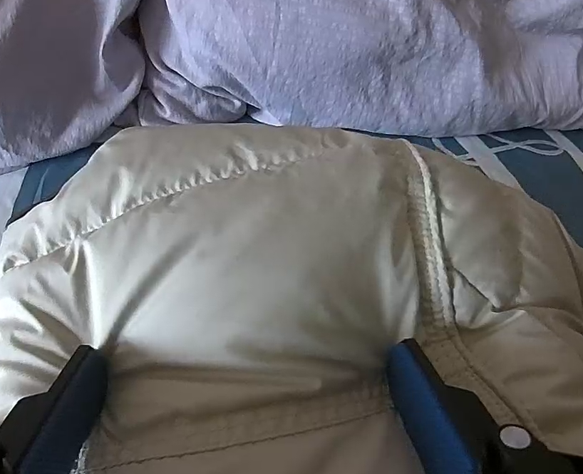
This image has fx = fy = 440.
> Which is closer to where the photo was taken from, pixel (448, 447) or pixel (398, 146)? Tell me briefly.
Looks like pixel (448, 447).
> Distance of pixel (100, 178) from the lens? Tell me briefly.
Close to 12.9 cm.
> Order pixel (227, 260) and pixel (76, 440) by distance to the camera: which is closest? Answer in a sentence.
It's pixel (76, 440).
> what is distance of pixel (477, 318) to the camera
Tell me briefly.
Roughly 12.1 cm from the viewpoint.
